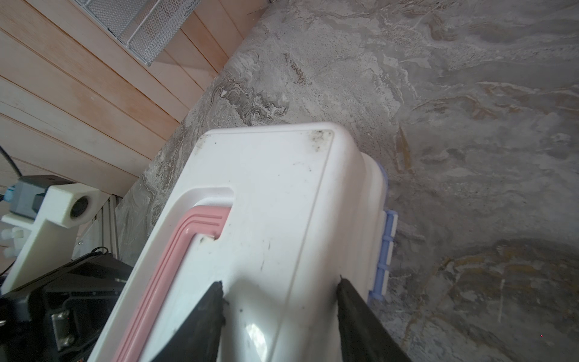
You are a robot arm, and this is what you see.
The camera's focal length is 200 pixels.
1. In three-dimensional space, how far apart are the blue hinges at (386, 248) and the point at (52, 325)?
around 24.8 cm
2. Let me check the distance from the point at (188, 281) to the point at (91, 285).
around 12.4 cm
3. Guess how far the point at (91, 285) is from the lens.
around 16.9 cm
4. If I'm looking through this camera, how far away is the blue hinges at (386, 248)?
around 11.4 cm
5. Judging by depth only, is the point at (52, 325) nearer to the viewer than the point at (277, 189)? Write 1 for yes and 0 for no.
0
